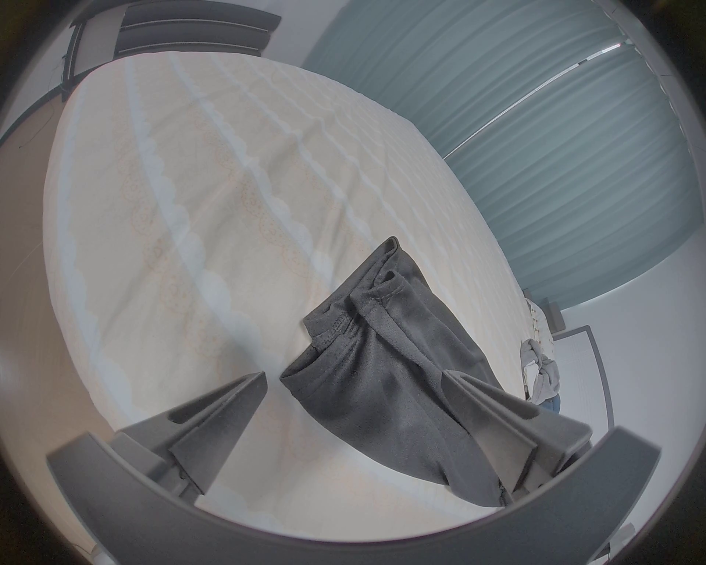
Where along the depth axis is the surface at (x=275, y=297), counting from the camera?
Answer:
11.7 centimetres
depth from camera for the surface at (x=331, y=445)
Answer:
9.9 centimetres
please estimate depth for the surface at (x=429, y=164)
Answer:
57.7 centimetres
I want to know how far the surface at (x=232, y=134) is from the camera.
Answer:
13.5 centimetres
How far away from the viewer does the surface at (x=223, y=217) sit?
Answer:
10.9 centimetres
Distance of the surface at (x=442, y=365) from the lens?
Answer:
18.4 centimetres
